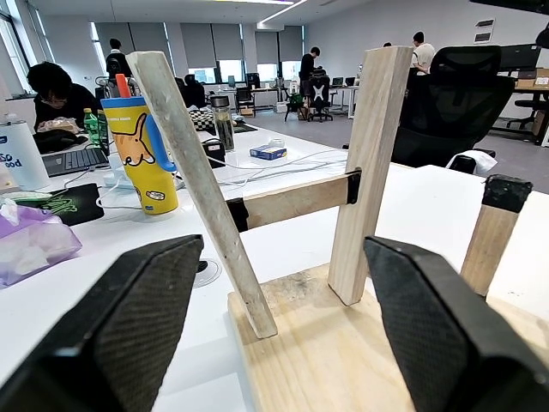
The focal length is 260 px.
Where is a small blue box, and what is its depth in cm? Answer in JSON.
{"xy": [266, 152], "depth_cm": 83.3}
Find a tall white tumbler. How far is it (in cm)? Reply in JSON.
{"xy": [20, 154], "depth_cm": 65.0}
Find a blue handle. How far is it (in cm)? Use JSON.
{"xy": [165, 165], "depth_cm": 47.2}
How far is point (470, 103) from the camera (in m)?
1.239
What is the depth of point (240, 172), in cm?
72.8
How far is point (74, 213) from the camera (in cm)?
53.8
